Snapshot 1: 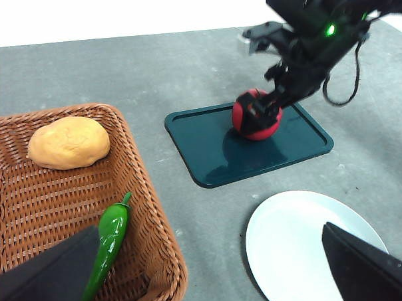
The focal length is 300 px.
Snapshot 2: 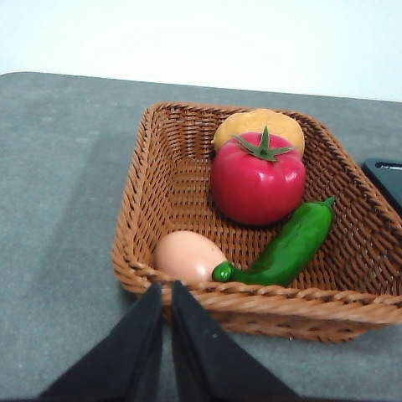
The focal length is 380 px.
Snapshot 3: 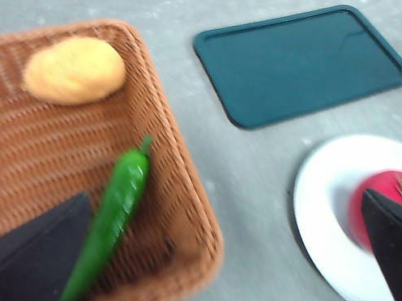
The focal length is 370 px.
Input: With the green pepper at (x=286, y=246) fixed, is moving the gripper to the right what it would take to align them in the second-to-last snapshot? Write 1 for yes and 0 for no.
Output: 1
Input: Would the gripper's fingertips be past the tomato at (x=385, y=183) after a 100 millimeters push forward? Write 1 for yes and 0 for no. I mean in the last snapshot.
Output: 0
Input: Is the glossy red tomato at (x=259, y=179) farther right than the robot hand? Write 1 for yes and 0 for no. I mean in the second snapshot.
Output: 1
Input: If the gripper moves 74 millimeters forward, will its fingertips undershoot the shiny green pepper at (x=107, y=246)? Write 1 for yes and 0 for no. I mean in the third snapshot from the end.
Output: 1
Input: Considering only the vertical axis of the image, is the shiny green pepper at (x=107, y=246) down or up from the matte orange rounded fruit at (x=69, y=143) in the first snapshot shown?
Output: Down.
